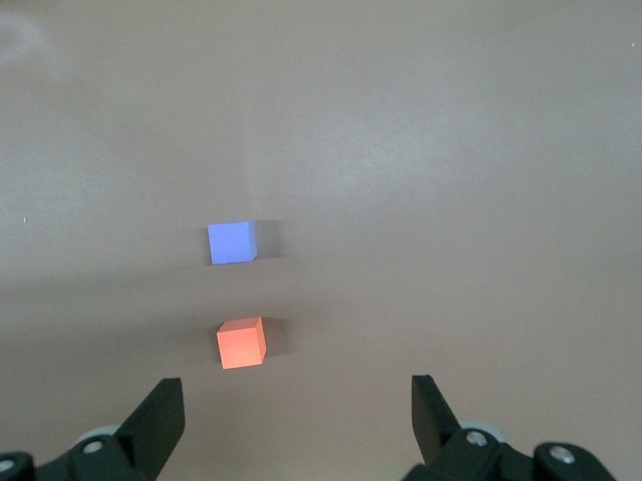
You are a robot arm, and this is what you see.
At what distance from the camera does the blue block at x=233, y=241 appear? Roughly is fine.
58cm
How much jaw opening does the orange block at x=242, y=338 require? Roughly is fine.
7cm
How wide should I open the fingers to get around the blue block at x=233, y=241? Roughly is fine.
7cm
